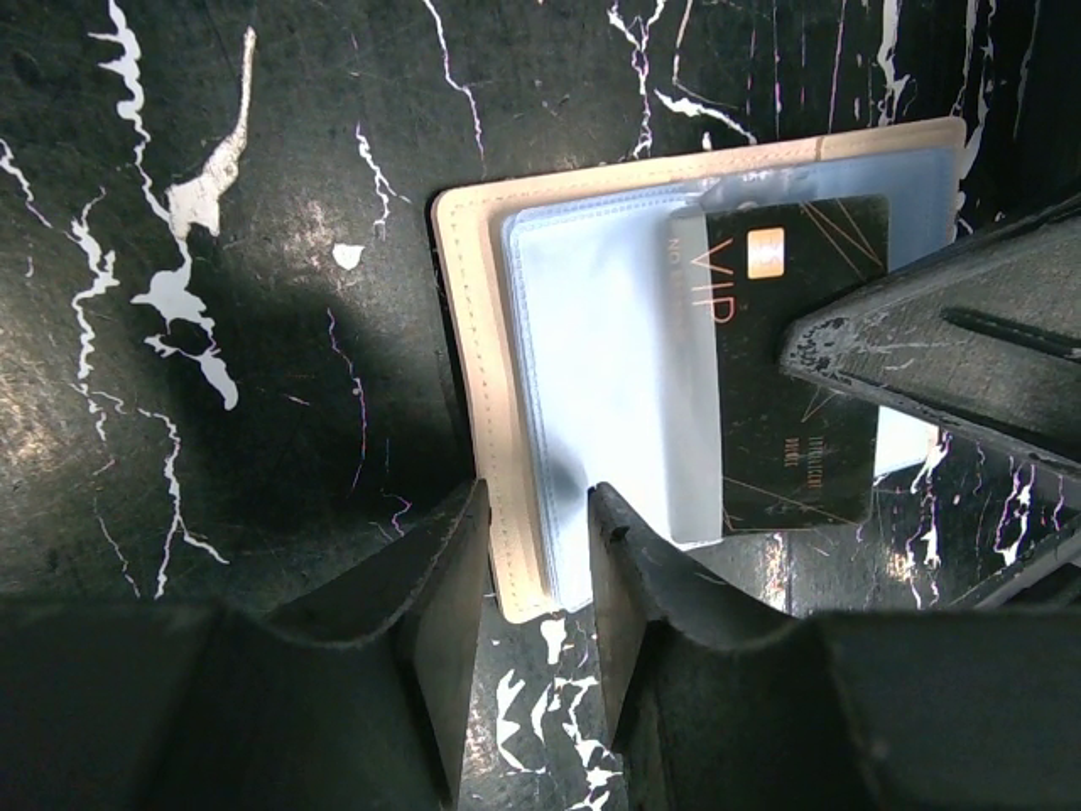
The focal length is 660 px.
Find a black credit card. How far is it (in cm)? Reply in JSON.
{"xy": [798, 440], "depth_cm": 16.6}
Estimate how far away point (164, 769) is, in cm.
2.9
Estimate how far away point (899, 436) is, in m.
0.207
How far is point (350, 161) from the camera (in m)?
0.121
